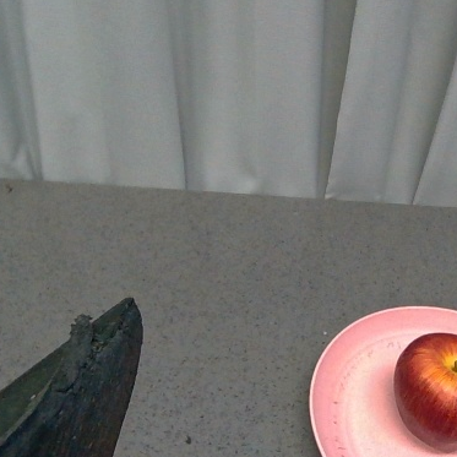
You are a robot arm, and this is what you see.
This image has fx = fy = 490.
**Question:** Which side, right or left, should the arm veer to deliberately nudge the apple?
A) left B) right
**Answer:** B

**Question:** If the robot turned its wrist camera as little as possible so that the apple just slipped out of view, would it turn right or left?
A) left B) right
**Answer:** A

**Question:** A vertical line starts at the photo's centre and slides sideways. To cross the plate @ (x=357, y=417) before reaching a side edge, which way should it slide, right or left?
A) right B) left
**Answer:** A

